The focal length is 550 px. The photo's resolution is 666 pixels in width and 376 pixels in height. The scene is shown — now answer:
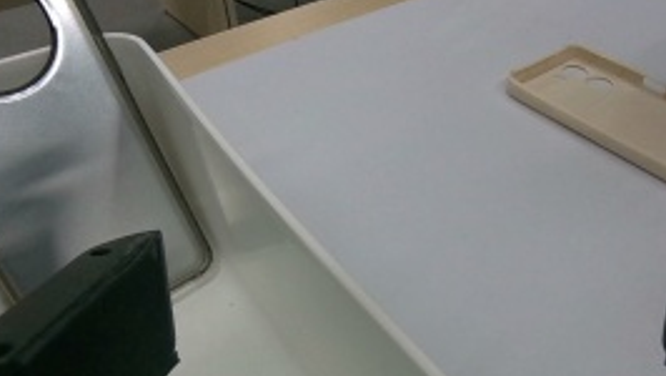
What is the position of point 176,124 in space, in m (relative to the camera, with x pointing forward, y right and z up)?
(0.232, -0.064, 0.026)

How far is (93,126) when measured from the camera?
9.60 inches

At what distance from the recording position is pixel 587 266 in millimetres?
251

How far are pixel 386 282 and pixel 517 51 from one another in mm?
254

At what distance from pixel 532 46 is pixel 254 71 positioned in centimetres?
21.7

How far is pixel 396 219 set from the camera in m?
0.285

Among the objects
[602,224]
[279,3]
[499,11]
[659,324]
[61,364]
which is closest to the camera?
[61,364]

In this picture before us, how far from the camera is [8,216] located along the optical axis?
8.91 inches

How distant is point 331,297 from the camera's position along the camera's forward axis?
147 millimetres

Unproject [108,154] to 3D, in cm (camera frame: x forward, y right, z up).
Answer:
(24.6, -9.7, 1.4)

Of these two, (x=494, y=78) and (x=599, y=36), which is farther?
(x=599, y=36)

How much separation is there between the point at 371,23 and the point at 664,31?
242 mm

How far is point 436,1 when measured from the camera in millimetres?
501

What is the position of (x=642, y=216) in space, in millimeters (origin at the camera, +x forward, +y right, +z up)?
(274, 164, -15)

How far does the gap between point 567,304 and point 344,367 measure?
0.124 meters

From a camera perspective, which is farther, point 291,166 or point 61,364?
point 291,166

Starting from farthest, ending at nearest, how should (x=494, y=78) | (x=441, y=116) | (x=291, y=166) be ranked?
(x=494, y=78) → (x=441, y=116) → (x=291, y=166)

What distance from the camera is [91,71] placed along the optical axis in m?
0.244

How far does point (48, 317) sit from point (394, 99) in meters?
0.327

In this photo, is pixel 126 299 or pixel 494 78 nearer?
pixel 126 299

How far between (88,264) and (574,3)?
502mm

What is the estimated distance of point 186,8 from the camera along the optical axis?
6.422 ft

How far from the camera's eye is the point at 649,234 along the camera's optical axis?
0.866ft
